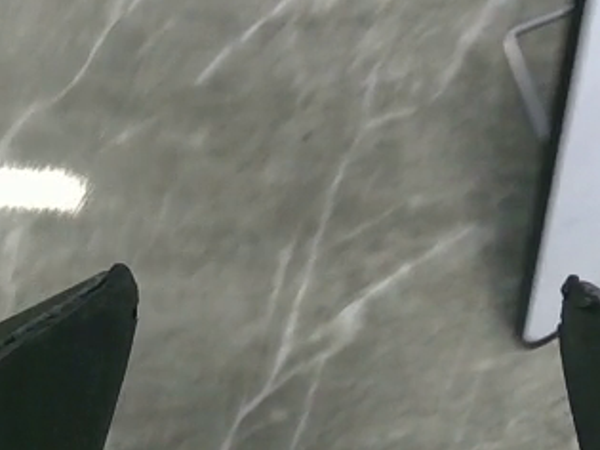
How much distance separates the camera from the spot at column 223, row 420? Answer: about 13.3 inches
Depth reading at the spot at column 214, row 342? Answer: about 13.3 inches
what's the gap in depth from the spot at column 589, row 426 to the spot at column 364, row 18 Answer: about 9.5 inches
